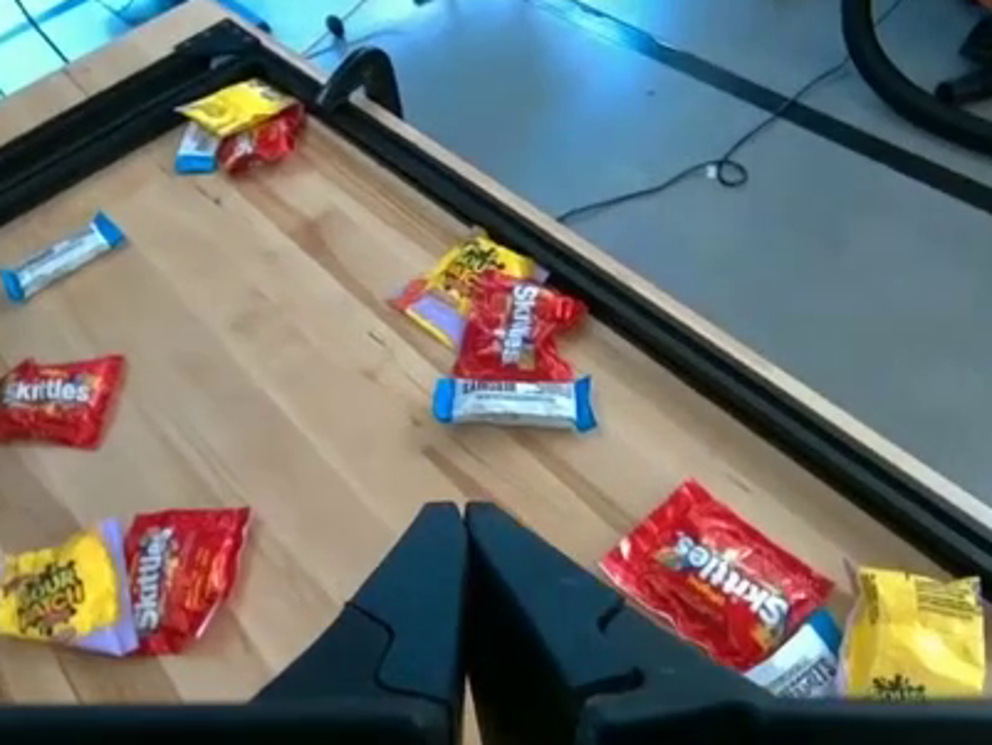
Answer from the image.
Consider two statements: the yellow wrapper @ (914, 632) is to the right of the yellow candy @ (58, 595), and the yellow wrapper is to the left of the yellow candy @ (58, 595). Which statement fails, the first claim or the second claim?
The second claim

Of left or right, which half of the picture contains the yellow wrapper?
Right

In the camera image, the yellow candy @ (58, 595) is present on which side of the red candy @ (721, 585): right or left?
Left

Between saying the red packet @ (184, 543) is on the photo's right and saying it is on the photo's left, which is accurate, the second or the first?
The second

